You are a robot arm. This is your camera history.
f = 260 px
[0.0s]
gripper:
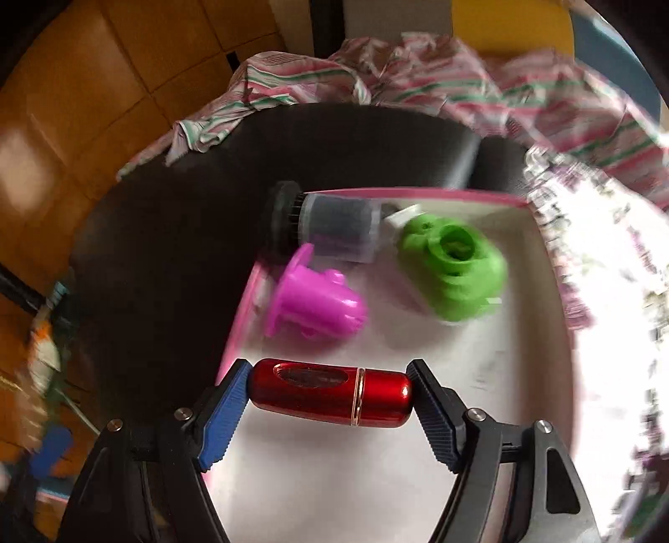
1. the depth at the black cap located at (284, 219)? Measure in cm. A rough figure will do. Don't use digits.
fifteen centimetres
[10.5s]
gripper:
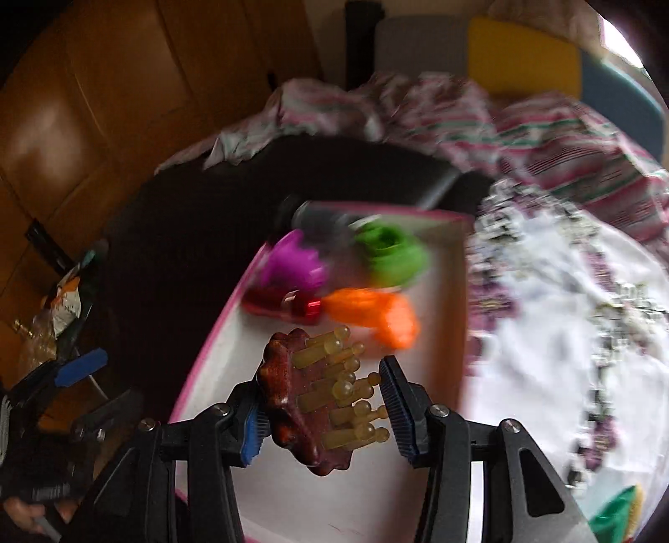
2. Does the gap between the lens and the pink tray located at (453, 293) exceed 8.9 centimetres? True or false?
true
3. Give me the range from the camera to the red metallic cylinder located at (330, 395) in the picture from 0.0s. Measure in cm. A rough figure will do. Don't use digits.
nine centimetres
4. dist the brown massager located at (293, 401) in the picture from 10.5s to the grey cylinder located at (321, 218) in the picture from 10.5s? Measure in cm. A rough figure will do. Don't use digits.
eighteen centimetres
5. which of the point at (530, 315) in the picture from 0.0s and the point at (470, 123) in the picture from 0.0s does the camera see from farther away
the point at (470, 123) in the picture from 0.0s
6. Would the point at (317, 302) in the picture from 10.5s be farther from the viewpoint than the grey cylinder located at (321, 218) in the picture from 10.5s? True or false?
false
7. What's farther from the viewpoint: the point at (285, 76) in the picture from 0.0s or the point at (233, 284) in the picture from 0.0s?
the point at (285, 76) in the picture from 0.0s
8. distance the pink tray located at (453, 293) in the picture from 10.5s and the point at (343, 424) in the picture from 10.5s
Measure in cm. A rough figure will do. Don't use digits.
sixteen centimetres
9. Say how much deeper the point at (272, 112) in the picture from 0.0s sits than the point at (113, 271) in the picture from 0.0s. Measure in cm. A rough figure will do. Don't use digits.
eleven centimetres
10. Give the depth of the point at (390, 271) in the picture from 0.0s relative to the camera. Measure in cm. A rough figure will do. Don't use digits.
seventeen centimetres
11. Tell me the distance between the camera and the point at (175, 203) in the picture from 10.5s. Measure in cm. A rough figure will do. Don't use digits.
forty-six centimetres
